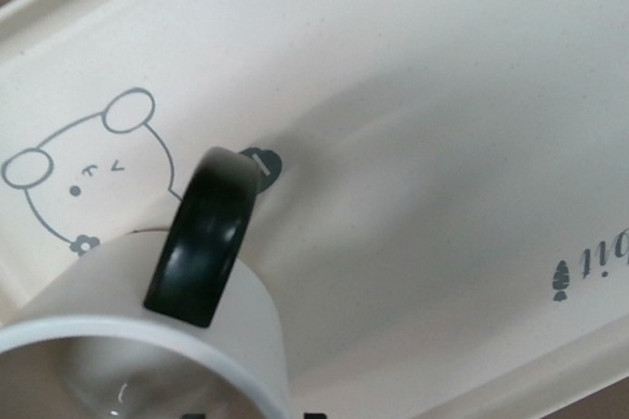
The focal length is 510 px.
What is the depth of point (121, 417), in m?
0.196
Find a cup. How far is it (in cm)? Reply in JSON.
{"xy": [69, 397], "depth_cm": 18.4}
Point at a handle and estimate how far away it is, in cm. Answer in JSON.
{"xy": [211, 220], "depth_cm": 11.3}
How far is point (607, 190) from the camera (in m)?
0.190
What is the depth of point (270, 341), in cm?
15.8
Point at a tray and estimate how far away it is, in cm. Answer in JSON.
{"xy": [465, 116], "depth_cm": 17.9}
